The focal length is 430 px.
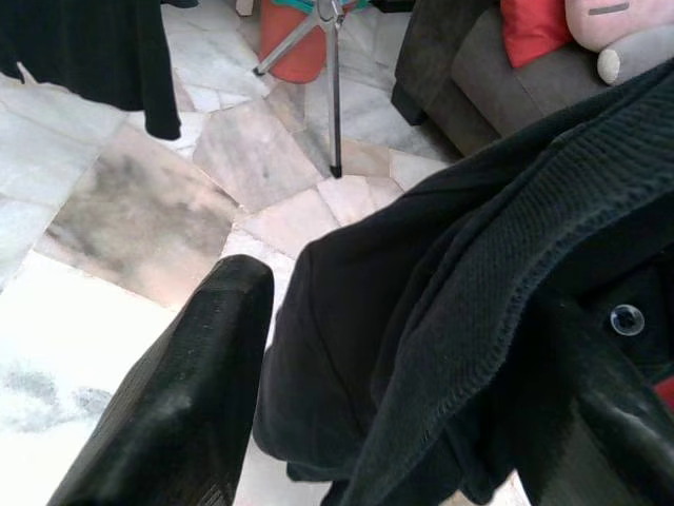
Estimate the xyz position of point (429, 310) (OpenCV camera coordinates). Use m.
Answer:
(0.017, 0.011, 0.083)

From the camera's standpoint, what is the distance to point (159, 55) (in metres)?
0.62

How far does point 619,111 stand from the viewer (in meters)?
0.07

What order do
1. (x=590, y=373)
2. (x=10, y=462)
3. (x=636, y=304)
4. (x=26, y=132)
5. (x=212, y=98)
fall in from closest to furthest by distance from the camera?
1. (x=590, y=373)
2. (x=636, y=304)
3. (x=10, y=462)
4. (x=26, y=132)
5. (x=212, y=98)

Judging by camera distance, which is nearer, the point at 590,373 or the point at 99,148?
the point at 590,373

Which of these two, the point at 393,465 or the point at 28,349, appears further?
the point at 28,349

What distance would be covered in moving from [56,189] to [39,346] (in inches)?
12.80

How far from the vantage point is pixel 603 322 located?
9.3 cm

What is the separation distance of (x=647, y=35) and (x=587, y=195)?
1.08 m

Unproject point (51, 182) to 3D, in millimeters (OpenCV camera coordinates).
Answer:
(-576, -138, 835)

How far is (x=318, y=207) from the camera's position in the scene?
1.03 meters

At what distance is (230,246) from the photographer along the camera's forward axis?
88.7 cm

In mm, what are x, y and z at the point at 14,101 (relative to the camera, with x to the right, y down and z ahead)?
(-707, -325, 911)

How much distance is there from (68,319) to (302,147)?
67.0 cm

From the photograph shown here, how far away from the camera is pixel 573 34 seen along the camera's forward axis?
2.992 feet

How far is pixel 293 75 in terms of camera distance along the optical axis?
123.6cm

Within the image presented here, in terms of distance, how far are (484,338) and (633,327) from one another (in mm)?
51

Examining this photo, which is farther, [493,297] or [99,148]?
[99,148]

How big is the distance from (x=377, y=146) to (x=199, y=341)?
1217mm

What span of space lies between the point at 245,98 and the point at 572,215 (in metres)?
1.21

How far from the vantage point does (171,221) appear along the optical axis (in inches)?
34.38

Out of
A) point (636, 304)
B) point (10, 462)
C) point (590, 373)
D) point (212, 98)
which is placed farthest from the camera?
point (212, 98)

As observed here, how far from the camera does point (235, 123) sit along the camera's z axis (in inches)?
42.78
